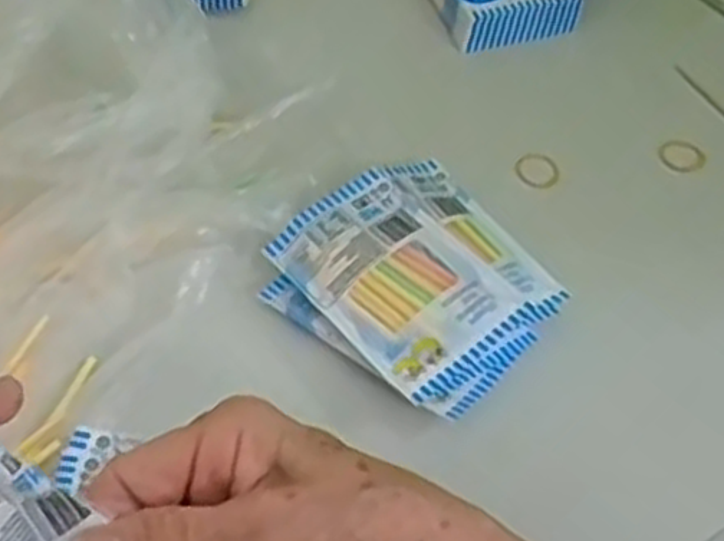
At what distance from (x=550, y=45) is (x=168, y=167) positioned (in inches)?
8.60

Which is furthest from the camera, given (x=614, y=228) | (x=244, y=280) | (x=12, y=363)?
(x=614, y=228)

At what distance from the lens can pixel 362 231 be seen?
0.46 m

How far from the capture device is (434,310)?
1.432 feet

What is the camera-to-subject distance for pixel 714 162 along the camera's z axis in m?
0.52

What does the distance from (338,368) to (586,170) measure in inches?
7.20

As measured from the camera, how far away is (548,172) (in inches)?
20.26

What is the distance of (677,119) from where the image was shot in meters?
0.53

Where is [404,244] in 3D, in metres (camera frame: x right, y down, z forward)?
(0.018, -0.011, 0.454)

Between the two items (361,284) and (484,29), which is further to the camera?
(484,29)

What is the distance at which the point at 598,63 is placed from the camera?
56.3 centimetres

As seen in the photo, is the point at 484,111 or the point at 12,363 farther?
the point at 484,111

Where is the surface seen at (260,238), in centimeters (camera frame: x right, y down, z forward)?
(-4.5, -1.4, 47.1)

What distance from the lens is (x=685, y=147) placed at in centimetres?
52.8

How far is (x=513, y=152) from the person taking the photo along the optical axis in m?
0.55

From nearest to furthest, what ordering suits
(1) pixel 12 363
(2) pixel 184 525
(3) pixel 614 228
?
(2) pixel 184 525
(1) pixel 12 363
(3) pixel 614 228

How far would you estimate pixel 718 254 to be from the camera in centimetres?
50.7

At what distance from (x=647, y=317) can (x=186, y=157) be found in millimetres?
234

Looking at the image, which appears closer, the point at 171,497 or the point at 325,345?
the point at 171,497

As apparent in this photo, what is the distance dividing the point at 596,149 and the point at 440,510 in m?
0.27

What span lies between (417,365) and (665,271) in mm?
157

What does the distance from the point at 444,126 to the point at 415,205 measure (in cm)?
10.8

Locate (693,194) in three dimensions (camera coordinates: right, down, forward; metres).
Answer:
(0.161, -0.037, 0.518)
